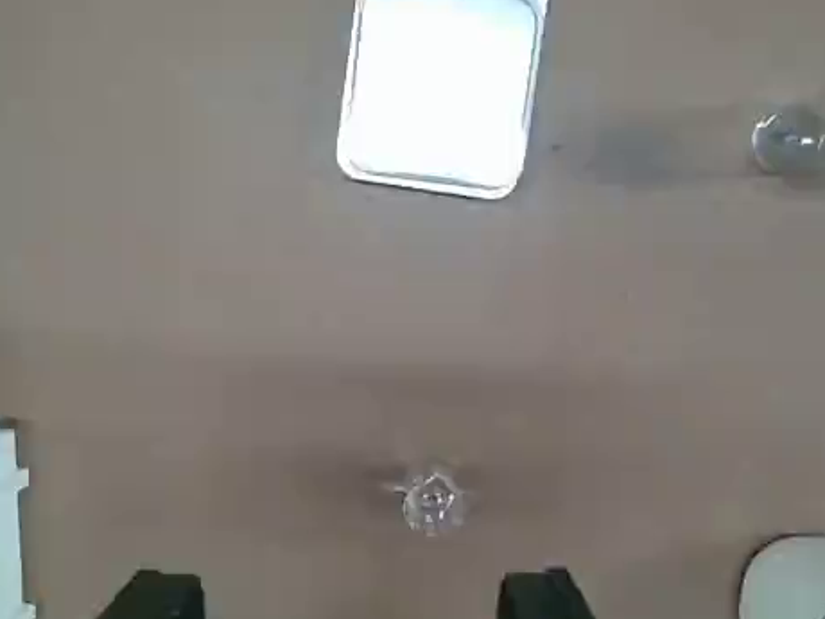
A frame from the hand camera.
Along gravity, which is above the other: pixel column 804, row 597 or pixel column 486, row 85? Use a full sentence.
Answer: The one that's higher is pixel column 804, row 597.
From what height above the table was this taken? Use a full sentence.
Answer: The camera is 60.3 cm above the table.
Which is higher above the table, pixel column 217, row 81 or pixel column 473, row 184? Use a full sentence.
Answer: Of pixel column 217, row 81 and pixel column 473, row 184, pixel column 473, row 184 is higher.
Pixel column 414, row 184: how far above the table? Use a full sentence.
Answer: Measured up from the table, pixel column 414, row 184 is at 2.0 cm.
